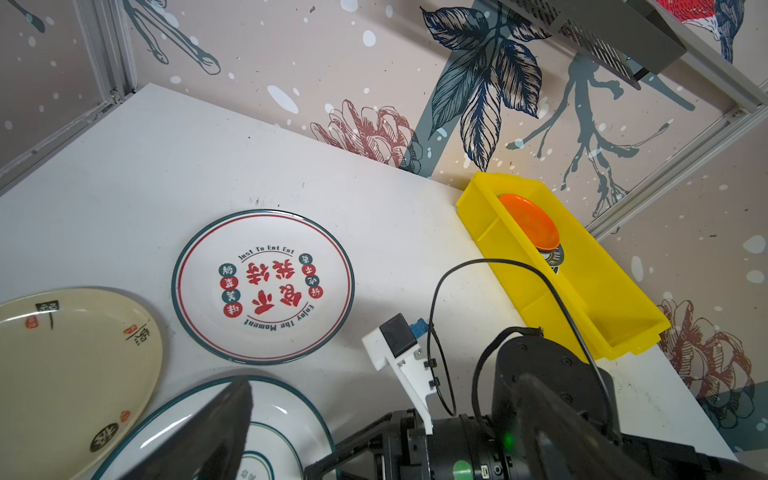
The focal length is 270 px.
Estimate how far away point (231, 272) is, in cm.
32.1
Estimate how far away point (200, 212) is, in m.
0.362
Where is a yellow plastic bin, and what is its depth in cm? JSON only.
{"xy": [620, 321], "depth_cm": 53.0}
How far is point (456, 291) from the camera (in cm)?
45.6
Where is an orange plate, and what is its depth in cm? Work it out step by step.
Position in the image: (537, 225)
Edge pixels: (512, 194), (555, 248)
Size in pixels = √((555 − 512)² + (248 − 194)²) = 69 px
Actual size ≈ 14.1 cm
Distance from the camera = focal length × actual size / size in pixels = 270 × 14.1 / 69 = 55.2 cm
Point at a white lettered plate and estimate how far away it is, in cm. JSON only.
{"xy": [289, 441], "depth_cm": 24.7}
